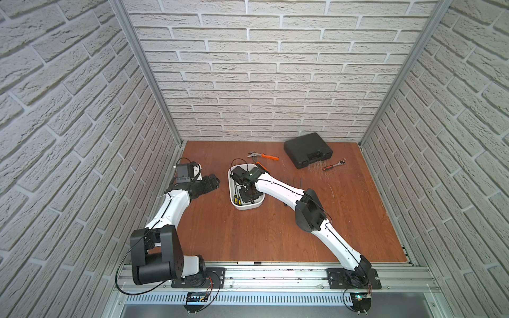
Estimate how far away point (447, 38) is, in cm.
70.4
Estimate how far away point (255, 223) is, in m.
0.903
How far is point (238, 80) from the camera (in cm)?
95.9
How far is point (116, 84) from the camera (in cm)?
71.8
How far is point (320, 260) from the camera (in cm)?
80.6
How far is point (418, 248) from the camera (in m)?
0.830
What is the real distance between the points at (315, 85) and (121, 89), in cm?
85.7
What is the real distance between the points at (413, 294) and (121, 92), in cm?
139.9
